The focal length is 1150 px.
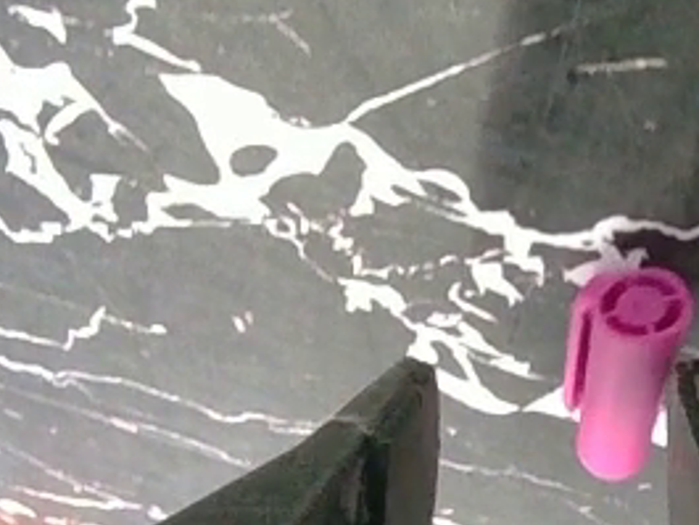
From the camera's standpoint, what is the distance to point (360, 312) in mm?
174

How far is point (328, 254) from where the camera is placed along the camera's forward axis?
165 mm

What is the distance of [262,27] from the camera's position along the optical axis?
0.13 meters

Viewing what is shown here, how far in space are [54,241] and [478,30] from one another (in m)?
0.09

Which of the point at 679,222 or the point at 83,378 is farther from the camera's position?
the point at 83,378

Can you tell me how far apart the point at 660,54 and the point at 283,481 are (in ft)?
0.18

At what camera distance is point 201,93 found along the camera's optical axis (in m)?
0.15

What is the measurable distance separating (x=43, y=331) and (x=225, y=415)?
0.03 meters

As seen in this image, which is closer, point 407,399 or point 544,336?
point 407,399

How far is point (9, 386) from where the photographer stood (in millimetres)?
241

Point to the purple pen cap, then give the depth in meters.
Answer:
[629,373], 0.141 meters

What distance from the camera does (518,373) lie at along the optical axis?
17.2 cm

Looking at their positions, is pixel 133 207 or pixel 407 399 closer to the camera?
pixel 407 399

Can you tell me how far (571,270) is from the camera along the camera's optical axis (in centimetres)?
14.7

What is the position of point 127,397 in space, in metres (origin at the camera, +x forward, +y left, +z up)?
(0.227, 0.040, -0.025)

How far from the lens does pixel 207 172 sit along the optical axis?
160 millimetres

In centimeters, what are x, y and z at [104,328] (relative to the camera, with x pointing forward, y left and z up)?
(20.7, 4.0, -1.1)

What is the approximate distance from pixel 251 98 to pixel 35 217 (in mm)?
55
